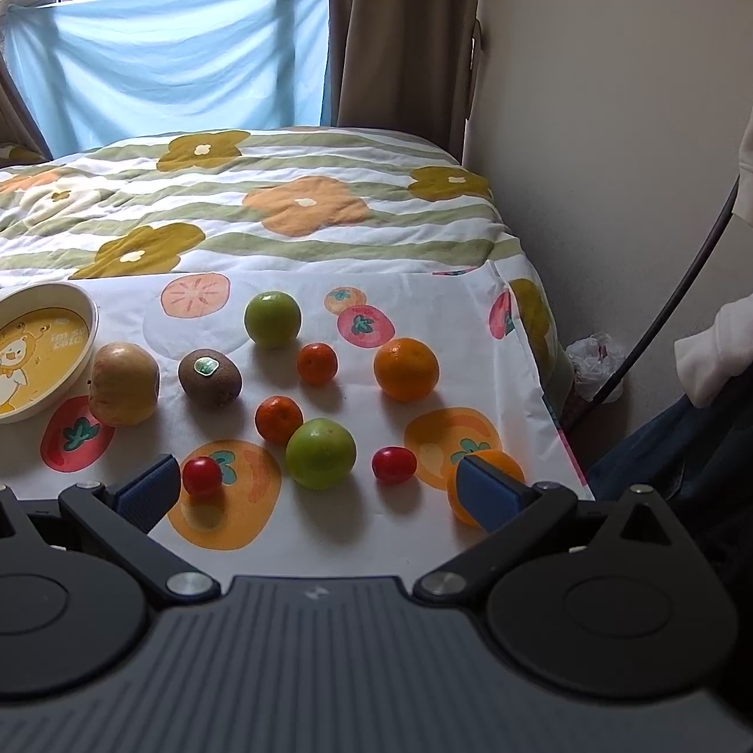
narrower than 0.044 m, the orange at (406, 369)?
No.

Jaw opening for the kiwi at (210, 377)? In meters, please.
0.048 m.

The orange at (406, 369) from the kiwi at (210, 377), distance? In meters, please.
0.164 m.

